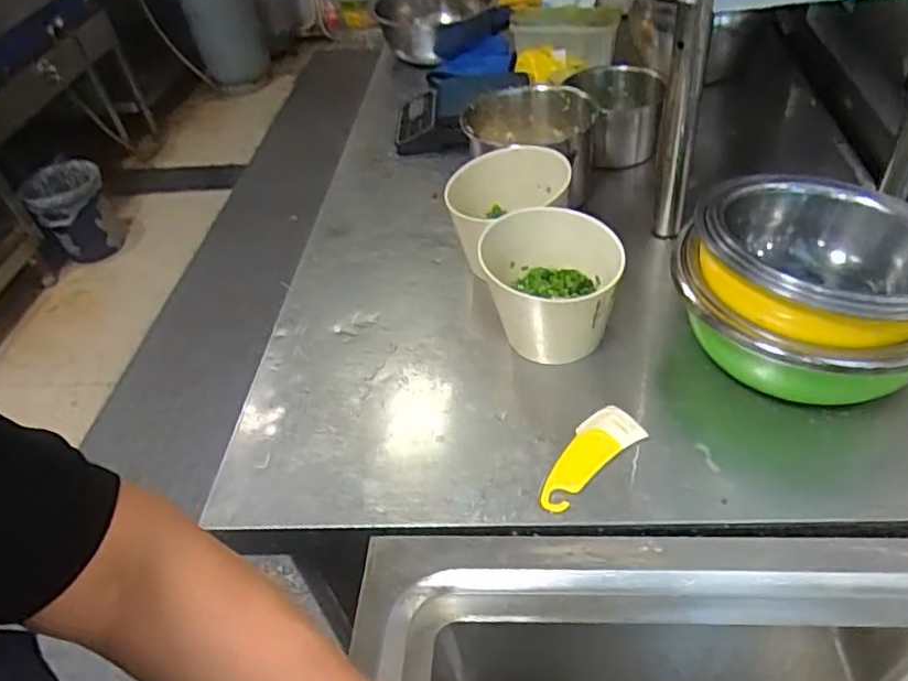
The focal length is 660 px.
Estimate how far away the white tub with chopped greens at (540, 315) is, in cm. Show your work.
Endpoints: (551, 207), (551, 365)
Real size ~ 16.4 cm
Size in the image = 365 - 207 = 158 px
Depth = focal length * real size / size in the image = 660 * 16.4 / 158 = 68.5 cm
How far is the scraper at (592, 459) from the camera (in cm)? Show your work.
Endpoints: (539, 505), (634, 419)
Real size ~ 11.9 cm
Size in the image = sqrt((634 - 539)**2 + (505 - 419)**2) = 128 px
Depth = focal length * real size / size in the image = 660 * 11.9 / 128 = 61.4 cm
